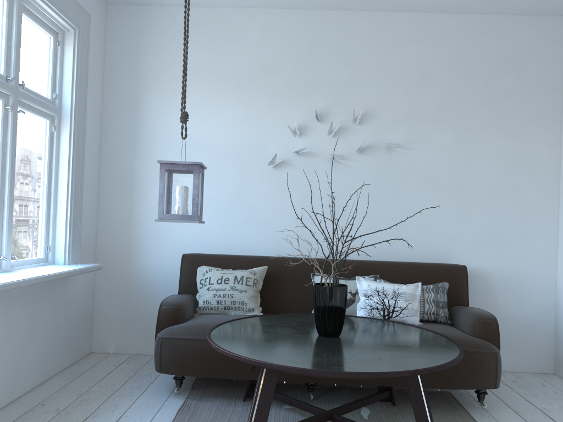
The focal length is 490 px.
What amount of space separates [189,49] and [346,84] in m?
1.29

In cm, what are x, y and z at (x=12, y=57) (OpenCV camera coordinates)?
(-152, -92, 276)

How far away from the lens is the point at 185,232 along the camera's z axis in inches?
154

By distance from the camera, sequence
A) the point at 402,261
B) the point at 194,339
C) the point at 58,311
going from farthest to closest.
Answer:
the point at 402,261 > the point at 58,311 > the point at 194,339

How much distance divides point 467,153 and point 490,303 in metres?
1.20

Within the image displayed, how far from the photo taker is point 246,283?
11.2 ft

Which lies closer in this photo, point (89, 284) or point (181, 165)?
point (181, 165)

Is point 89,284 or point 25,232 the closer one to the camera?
point 25,232

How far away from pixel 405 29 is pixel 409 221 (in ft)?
5.00

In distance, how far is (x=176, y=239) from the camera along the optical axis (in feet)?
12.8

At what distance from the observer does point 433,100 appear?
12.7 ft

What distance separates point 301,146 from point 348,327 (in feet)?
5.35

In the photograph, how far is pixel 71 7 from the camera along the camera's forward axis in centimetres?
321

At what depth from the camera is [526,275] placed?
12.5 ft

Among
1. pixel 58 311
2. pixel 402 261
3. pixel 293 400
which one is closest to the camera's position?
pixel 293 400

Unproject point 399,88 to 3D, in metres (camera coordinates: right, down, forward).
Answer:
(0.94, -1.05, 3.87)

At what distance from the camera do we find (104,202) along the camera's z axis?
154 inches

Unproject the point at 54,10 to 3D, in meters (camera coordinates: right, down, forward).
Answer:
(-1.42, -1.31, 3.04)

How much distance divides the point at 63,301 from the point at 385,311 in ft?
7.28

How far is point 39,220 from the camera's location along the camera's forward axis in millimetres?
3193

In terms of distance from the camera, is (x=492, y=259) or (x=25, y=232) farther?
(x=492, y=259)

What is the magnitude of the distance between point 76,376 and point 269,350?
1775 millimetres

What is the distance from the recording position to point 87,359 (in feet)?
12.1
